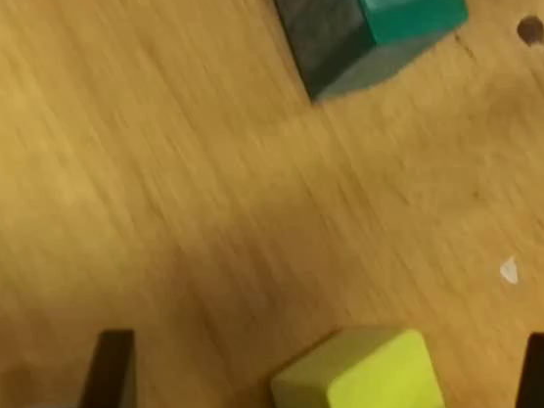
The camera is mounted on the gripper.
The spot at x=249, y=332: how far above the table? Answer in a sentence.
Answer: Its height is 0 mm.
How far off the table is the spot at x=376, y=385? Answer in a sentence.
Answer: It's 37 mm up.
